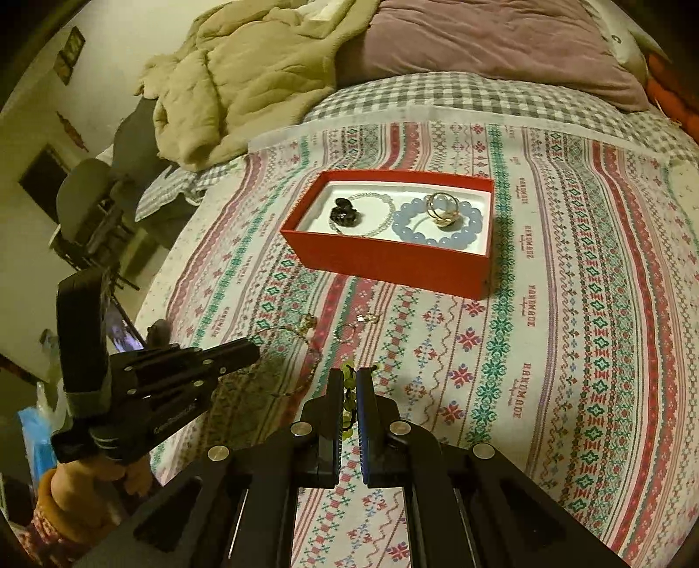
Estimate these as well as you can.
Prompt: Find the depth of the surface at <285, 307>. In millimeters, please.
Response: I'd say 261 millimeters.

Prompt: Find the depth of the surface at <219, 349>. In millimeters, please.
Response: I'd say 192 millimeters.

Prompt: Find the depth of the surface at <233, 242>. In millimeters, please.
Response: I'd say 350 millimeters.

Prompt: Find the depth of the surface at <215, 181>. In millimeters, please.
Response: I'd say 560 millimeters.

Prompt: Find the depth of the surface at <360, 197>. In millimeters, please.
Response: I'd say 255 millimeters.

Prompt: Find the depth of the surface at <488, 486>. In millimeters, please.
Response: I'd say 51 millimeters.

